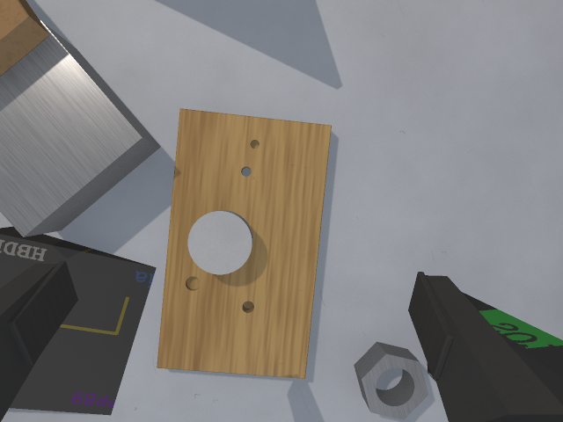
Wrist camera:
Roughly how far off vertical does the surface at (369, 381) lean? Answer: 90°
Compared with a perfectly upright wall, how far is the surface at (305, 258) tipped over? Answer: 90°
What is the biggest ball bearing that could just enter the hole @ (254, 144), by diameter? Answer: 0.5 cm
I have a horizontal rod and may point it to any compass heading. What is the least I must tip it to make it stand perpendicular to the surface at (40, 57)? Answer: 90°
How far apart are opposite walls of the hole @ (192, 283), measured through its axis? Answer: 0.8 cm
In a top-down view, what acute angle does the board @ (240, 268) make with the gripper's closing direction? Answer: 86°
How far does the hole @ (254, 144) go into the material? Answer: 0.3 cm
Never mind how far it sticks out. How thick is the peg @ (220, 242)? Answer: 3.1 cm
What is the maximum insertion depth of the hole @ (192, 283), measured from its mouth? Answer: 0.3 cm
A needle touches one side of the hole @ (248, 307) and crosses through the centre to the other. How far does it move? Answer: 0.6 cm
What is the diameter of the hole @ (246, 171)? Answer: 0.5 cm
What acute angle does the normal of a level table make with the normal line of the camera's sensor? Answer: 4°
